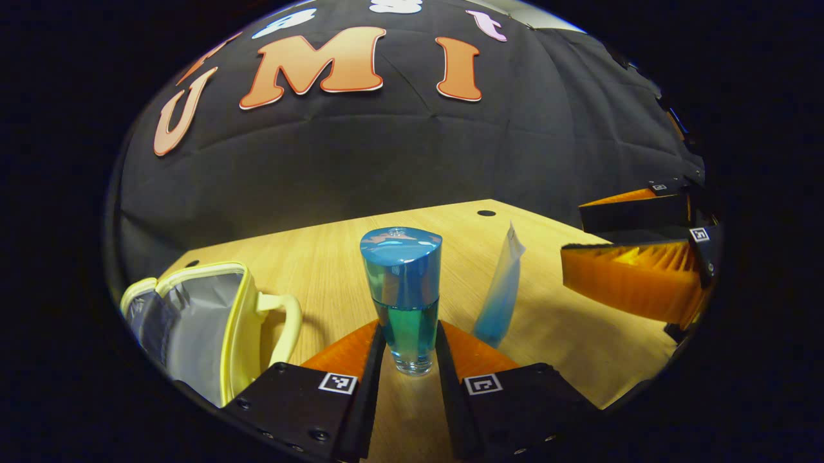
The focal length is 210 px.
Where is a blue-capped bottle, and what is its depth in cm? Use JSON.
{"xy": [399, 248], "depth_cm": 9.0}
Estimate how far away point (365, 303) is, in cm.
25.1
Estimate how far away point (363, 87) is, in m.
0.403
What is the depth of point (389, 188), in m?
0.590
